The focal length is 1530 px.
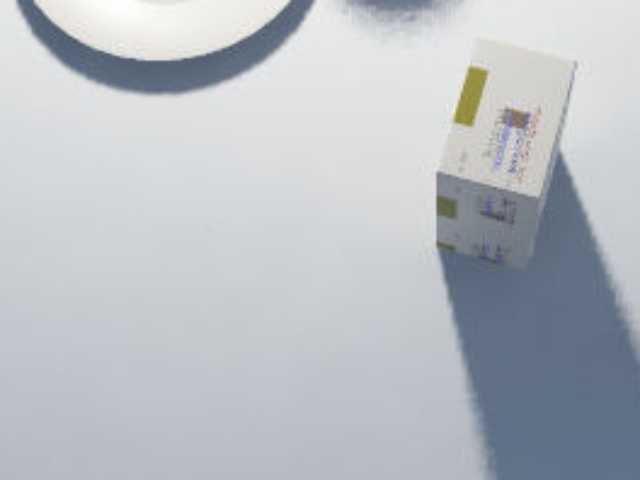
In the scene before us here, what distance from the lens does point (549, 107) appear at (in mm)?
915

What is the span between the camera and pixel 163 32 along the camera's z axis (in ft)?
3.620

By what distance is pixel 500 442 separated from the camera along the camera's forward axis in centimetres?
100.9

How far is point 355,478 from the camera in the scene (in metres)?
1.009

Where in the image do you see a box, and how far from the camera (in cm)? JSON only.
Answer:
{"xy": [503, 151], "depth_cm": 90.9}

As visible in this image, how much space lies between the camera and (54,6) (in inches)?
43.85

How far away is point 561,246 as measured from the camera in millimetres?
1046

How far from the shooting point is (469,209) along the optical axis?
0.955 meters

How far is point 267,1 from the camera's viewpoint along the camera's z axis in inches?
43.44
